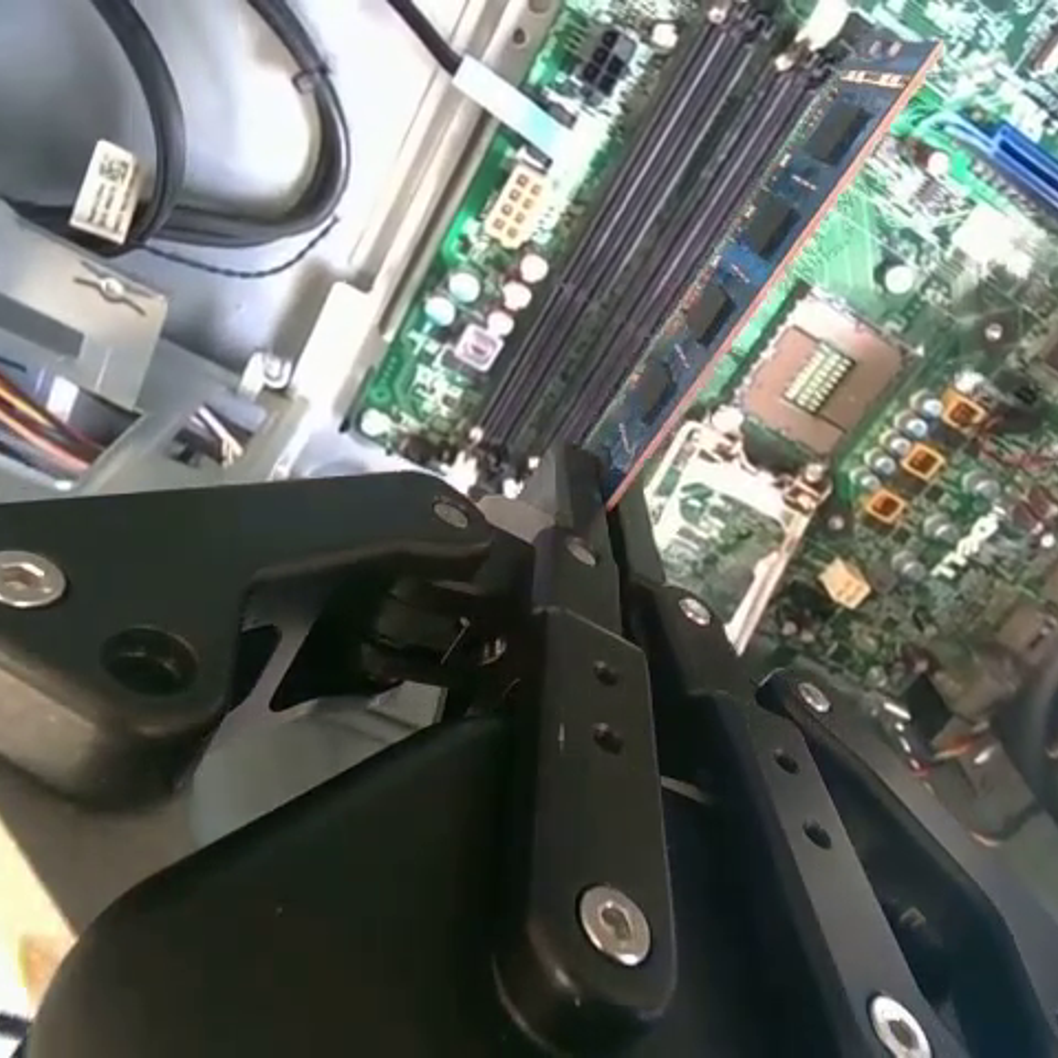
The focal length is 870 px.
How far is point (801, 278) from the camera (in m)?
0.25
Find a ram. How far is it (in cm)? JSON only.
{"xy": [776, 210], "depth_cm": 14.0}
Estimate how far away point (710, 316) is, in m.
0.14
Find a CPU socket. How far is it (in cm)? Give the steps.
Location: (810, 375)
Endpoints: (783, 437), (858, 323)
Size in pixels = sqrt((858 - 783)**2 + (437 - 323)**2) = 136 px
Real size ~ 4.0 cm
Depth = focal length * real size / size in pixels = 870 * 4.0 / 136 = 25.6 cm
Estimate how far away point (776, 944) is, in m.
0.07
